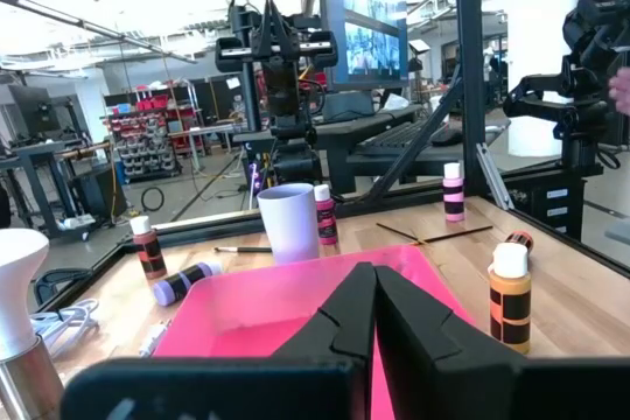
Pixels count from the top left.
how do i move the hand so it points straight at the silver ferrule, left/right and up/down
Left by 0.268 m, then down by 0.173 m
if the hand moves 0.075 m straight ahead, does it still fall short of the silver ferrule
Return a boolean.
True
